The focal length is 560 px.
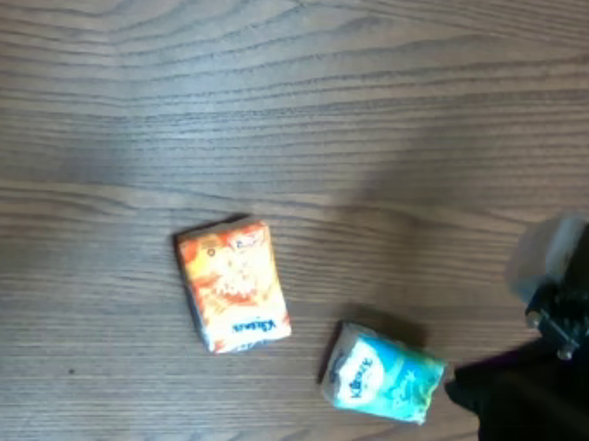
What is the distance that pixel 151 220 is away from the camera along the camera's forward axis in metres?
0.33

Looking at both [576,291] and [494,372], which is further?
[494,372]

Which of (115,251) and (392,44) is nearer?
(115,251)

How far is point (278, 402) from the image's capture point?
39.0cm

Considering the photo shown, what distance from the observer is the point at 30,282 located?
1.026 ft

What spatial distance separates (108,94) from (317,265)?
0.17 m

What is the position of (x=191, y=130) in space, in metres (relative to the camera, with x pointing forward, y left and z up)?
(0.333, 0.062, 0.054)

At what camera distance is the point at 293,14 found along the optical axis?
0.34m

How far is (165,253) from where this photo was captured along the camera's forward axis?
340 millimetres

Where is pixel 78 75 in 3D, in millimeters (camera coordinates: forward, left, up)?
(302, 122, 82)

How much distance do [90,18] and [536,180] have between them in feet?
1.08

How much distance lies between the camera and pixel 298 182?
1.198ft

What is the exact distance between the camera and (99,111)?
12.20 inches

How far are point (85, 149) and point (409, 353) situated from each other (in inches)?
9.74

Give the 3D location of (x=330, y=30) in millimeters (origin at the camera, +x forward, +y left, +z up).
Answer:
(354, -21, 119)

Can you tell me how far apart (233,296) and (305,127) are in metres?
0.12

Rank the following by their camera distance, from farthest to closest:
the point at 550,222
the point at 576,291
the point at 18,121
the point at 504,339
the point at 504,339 → the point at 18,121 → the point at 550,222 → the point at 576,291

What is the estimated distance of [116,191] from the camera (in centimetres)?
32.2

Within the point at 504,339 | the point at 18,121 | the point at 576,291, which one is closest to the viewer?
the point at 576,291

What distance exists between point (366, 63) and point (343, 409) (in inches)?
9.42

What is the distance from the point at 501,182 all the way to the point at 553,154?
48 mm

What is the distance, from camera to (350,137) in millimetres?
373
